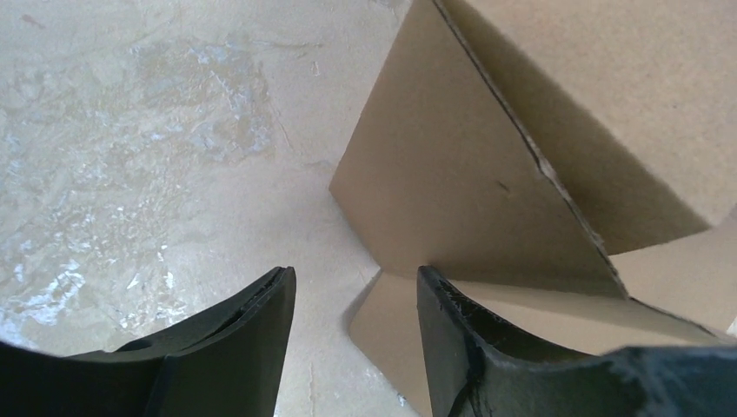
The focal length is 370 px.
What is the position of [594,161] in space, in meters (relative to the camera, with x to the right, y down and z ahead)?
(0.048, -0.011, 0.080)

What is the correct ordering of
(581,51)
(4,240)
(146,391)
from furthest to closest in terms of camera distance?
1. (4,240)
2. (581,51)
3. (146,391)

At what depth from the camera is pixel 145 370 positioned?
50 millimetres

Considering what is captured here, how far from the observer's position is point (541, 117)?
82 millimetres

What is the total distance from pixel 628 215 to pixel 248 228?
0.197 m

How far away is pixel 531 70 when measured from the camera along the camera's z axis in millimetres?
76

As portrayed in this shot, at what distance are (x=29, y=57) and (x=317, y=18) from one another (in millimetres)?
165

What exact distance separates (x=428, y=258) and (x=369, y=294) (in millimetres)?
84

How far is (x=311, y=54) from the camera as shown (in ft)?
0.809

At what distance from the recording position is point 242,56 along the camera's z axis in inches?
9.26

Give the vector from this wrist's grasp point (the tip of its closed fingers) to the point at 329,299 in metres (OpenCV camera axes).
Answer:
(-0.020, 0.030, 0.088)

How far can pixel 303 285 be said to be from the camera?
0.233 meters

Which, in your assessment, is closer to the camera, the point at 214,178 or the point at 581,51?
the point at 581,51

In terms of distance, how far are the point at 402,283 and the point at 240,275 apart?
10.0 centimetres

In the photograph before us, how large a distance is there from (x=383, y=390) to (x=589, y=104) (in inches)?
8.54

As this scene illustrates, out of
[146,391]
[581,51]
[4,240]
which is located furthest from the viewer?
[4,240]

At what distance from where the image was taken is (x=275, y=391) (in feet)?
0.388

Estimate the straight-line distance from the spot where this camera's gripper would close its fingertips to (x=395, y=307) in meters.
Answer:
0.098

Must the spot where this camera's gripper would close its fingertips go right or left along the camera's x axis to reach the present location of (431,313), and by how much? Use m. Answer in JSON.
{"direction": "right", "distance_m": 0.025}

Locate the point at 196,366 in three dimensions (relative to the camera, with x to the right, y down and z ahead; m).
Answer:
(-0.031, 0.027, 0.065)

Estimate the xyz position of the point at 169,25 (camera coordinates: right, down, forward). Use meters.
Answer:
(-0.125, -0.114, 0.226)

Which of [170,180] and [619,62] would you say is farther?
[170,180]

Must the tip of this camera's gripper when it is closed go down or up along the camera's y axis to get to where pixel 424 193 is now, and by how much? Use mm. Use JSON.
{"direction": "up", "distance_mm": 32}

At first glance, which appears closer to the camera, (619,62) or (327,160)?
(619,62)

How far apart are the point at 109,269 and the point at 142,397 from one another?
195 mm

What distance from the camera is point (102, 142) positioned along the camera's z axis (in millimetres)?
211

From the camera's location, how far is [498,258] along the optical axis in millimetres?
122
